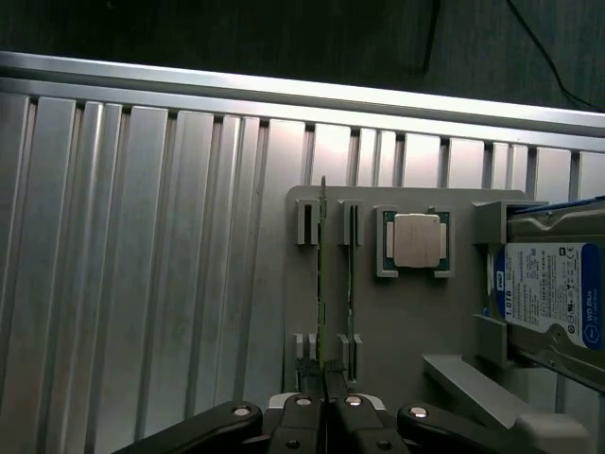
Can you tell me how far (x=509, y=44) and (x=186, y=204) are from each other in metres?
1.350

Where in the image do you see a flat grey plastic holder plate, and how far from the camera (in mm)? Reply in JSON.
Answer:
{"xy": [406, 323], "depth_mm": 312}

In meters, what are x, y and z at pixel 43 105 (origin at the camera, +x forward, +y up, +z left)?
(0.317, 0.109, 0.223)

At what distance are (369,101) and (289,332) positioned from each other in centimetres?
21.1

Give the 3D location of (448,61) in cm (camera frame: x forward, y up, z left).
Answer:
(121.2, 55.6, -48.2)

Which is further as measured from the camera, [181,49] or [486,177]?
[181,49]

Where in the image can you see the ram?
[321, 285]

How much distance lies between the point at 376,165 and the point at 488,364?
0.194 meters

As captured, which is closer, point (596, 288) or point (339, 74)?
point (596, 288)

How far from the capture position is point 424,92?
3.938ft

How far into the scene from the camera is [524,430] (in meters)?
0.181

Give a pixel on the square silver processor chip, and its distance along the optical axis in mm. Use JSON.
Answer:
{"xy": [416, 239], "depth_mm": 302}

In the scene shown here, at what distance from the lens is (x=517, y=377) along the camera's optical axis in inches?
12.33

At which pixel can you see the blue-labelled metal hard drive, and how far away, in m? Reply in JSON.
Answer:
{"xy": [553, 298], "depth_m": 0.233}

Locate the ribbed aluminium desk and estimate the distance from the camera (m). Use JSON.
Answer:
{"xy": [143, 285], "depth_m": 0.312}

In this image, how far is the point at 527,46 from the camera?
4.041 feet

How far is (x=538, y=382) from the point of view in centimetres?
32.0

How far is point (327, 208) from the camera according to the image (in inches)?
12.44

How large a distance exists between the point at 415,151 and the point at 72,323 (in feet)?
1.077

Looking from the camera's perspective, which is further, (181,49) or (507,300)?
(181,49)

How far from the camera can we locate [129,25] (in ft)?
3.851

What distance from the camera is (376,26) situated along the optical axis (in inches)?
47.37
